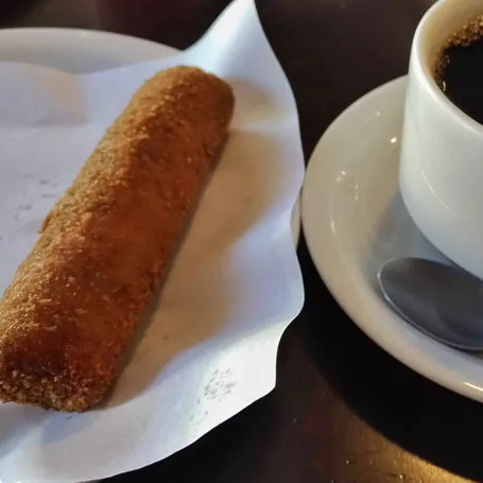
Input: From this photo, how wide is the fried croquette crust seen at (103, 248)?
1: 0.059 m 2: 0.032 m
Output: 2
